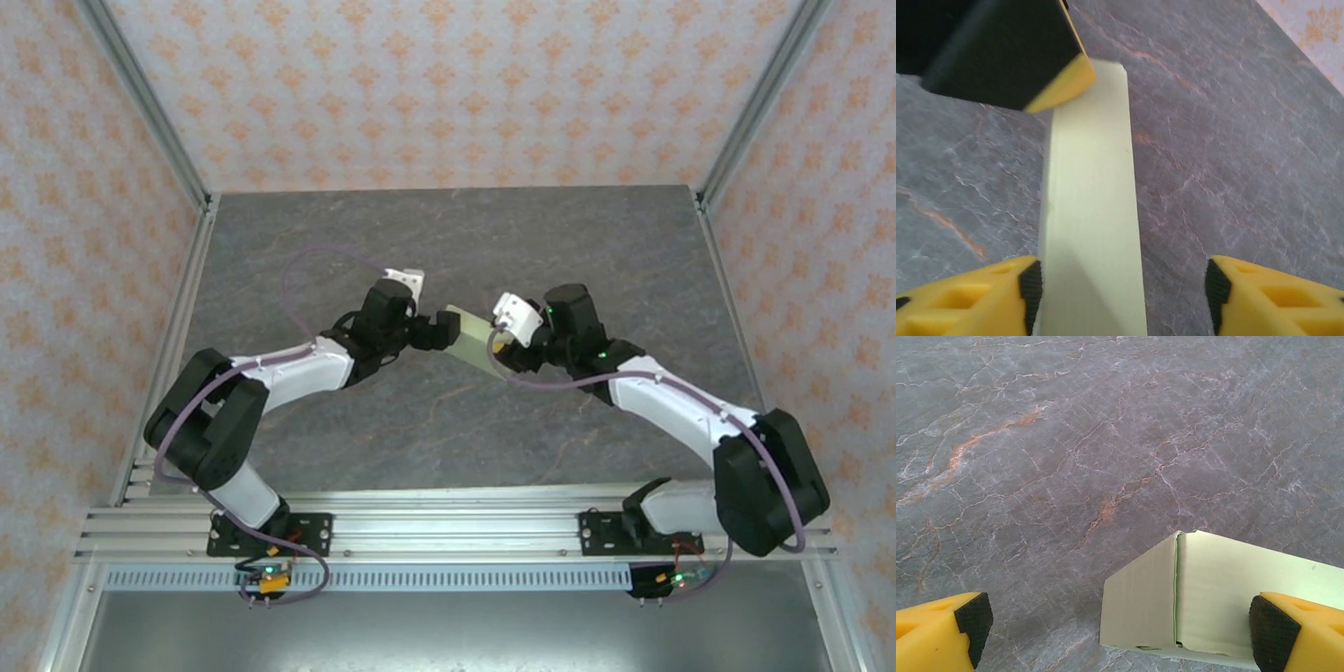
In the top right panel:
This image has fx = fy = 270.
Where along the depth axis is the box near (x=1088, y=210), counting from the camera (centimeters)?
roughly 12.2 cm

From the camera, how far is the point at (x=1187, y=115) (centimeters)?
roughly 30.0 cm

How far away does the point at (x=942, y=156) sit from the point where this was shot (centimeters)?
roughly 21.0 cm

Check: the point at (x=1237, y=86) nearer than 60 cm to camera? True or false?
true

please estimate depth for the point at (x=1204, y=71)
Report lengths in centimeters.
roughly 33.9 cm

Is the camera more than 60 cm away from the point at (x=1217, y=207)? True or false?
false

